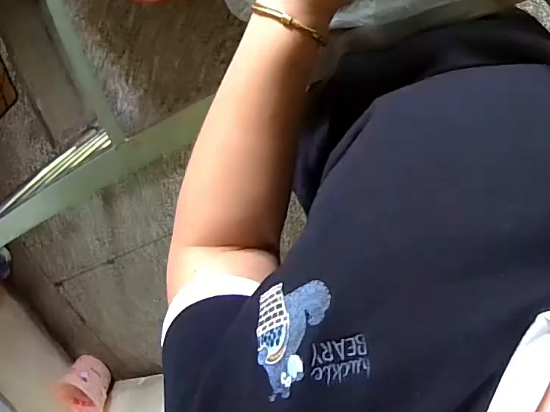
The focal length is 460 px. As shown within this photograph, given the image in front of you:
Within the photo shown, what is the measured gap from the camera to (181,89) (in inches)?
19.49

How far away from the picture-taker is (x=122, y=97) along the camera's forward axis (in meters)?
0.513

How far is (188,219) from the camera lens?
0.321 m

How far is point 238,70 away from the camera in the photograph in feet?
1.000

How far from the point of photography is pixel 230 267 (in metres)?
0.293

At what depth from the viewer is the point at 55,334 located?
6.468ft

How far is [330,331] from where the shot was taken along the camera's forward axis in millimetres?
162

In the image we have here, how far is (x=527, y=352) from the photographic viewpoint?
0.138 m
